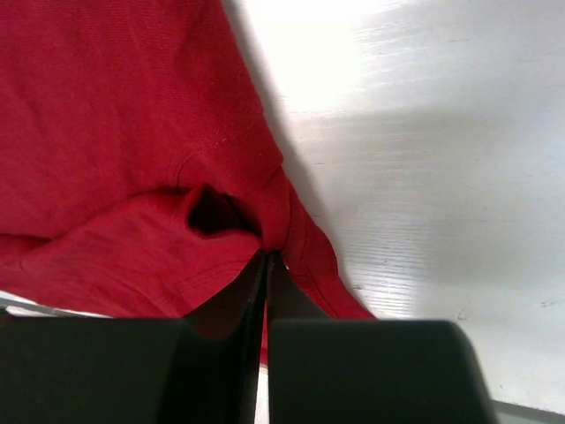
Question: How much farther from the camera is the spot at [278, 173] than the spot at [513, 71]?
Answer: 43 mm

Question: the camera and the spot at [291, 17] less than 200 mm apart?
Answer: Yes

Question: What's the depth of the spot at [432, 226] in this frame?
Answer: 131 mm

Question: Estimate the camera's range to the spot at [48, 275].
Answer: 273 mm

